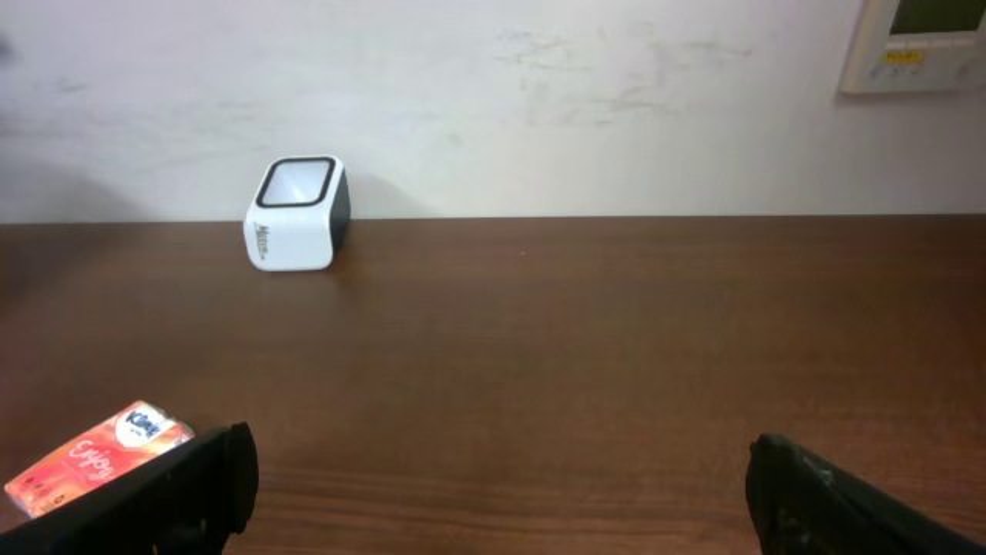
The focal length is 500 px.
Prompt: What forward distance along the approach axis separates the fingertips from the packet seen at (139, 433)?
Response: Estimated 16.1 centimetres.

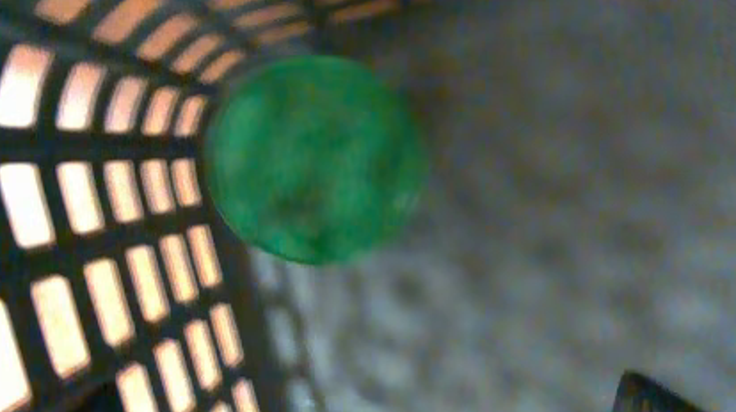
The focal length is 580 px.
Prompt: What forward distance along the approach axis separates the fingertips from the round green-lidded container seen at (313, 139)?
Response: Estimated 9.5 centimetres.

